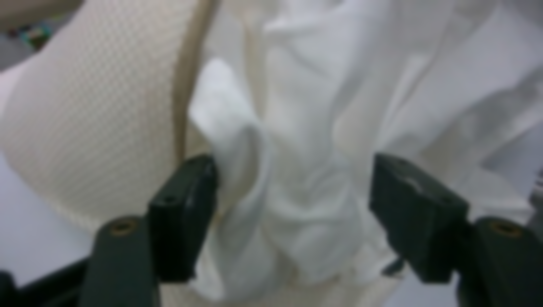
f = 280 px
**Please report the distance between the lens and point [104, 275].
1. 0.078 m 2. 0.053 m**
2

